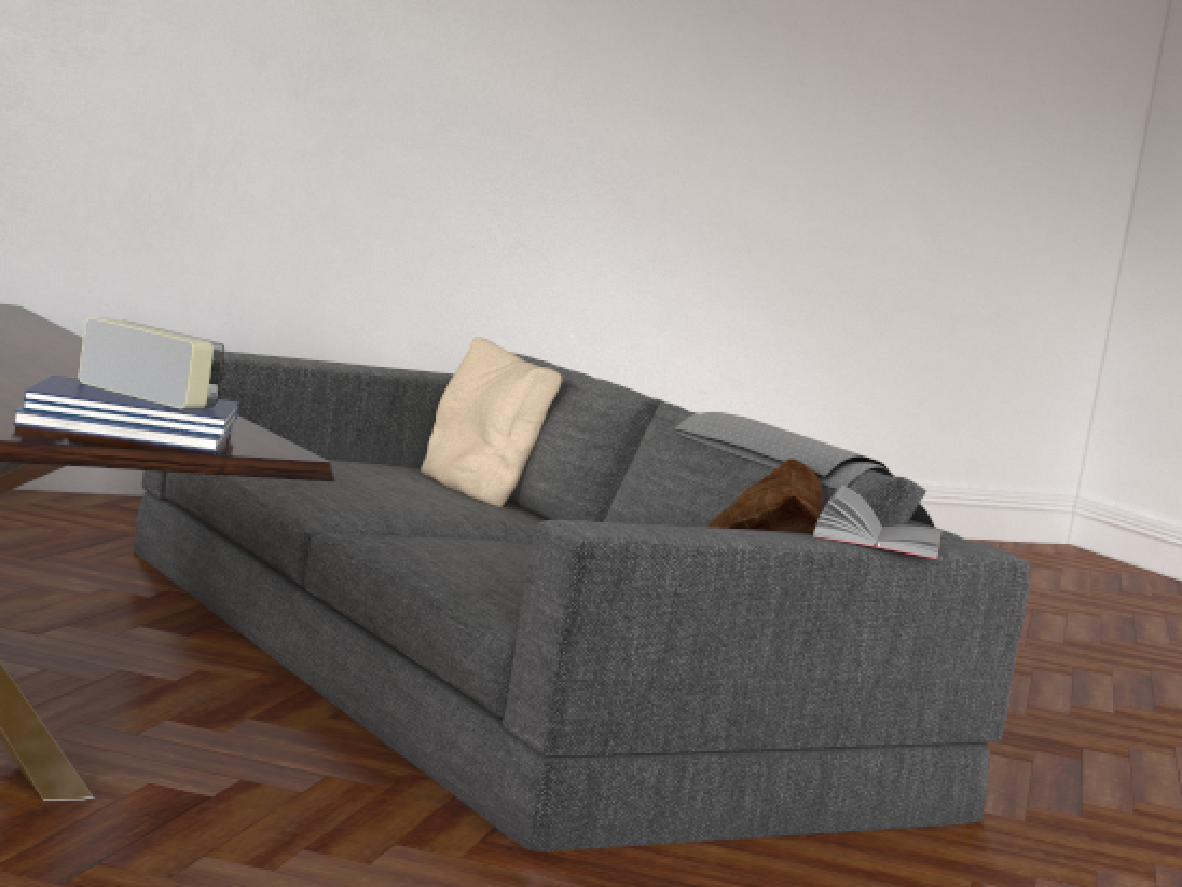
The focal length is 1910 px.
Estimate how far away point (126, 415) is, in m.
3.50
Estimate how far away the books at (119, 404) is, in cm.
351.2
